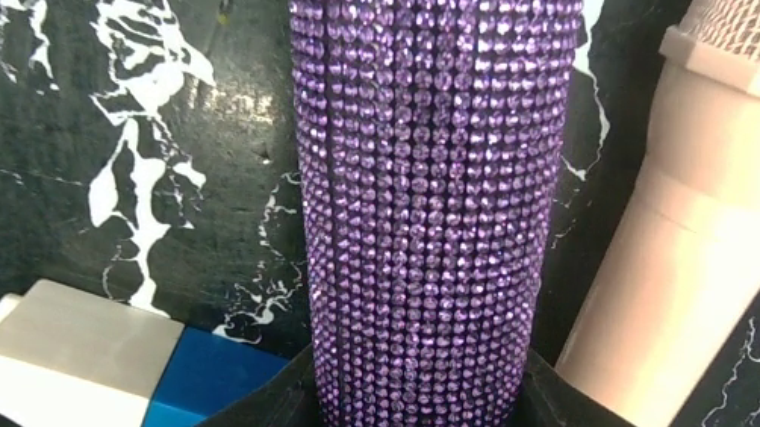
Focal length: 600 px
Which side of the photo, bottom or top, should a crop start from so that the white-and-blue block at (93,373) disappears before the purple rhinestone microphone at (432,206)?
bottom
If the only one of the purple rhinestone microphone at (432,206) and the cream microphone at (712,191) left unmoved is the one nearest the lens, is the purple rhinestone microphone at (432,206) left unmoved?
yes
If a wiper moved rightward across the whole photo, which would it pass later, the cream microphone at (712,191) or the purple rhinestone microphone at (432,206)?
the cream microphone
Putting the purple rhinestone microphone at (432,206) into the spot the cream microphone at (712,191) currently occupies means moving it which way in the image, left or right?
right
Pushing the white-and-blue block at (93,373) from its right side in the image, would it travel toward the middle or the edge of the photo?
the edge
